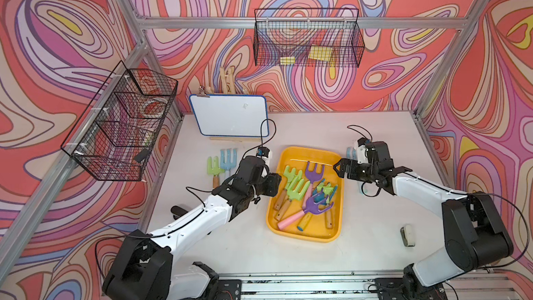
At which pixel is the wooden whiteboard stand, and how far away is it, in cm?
(211, 138), 109.6 cm
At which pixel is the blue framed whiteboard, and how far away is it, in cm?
(243, 110), 98.5 cm
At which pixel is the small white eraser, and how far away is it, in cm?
(408, 233), 82.7 cm
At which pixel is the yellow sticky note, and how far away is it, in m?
(320, 53), 0.912 m
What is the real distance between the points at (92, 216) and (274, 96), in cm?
80.5
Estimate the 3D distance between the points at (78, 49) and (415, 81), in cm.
122.8
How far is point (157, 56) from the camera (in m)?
1.02
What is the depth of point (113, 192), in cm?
81.8
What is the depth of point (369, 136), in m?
0.85
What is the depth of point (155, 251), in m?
0.45
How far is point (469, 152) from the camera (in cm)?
93.1
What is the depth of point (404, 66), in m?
1.08
